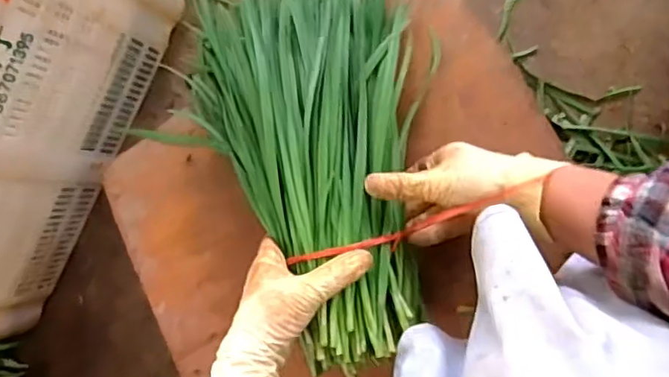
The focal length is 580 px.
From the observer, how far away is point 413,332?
1.452ft

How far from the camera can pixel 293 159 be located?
47.7cm

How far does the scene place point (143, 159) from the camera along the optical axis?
0.597 meters

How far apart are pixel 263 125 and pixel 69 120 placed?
0.372 meters

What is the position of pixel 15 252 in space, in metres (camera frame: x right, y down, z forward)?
(-0.426, 0.085, 0.754)

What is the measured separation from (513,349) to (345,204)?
7.49 inches

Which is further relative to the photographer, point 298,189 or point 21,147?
point 21,147

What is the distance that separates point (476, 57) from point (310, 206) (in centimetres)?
20.1

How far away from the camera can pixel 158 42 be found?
819 mm

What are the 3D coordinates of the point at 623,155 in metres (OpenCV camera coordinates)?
(0.330, -0.038, 0.674)

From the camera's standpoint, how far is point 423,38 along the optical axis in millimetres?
530

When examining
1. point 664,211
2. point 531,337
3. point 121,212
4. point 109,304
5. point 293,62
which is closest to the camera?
point 531,337

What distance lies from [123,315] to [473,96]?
25.05 inches

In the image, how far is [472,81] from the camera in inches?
20.29

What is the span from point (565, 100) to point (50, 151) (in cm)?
64.2

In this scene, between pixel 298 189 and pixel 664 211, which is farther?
pixel 298 189

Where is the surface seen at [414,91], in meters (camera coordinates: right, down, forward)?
(0.070, -0.086, 0.519)

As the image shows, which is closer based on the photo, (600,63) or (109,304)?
(600,63)

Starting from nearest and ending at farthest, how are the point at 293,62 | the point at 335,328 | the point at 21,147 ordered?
the point at 335,328 → the point at 293,62 → the point at 21,147

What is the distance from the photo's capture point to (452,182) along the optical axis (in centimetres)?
42.9

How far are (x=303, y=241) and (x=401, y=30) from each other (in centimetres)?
20.4

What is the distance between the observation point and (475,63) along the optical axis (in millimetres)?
517

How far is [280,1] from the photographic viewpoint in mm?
518
